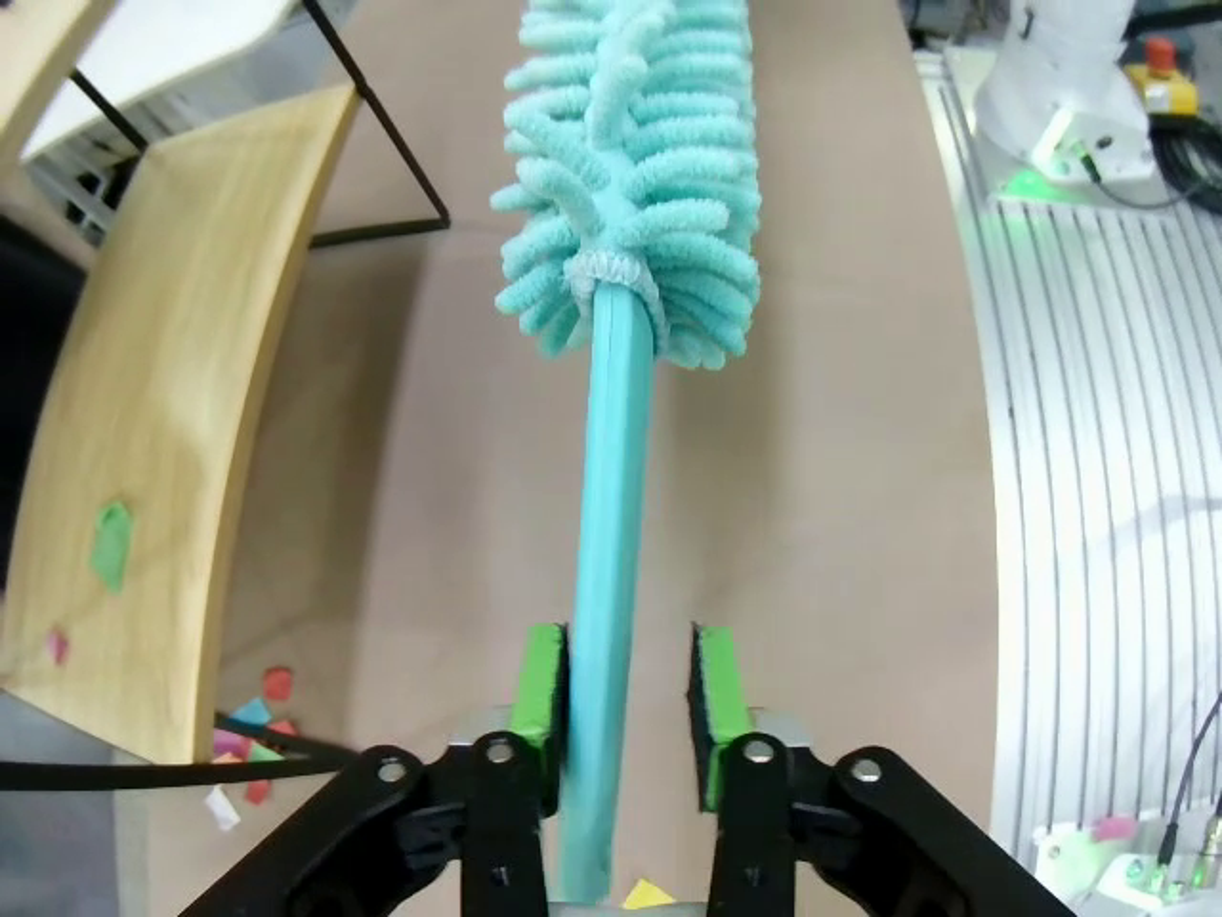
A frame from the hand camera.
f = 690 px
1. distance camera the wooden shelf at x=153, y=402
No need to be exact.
31cm
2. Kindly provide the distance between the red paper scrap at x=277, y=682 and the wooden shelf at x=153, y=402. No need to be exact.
22cm
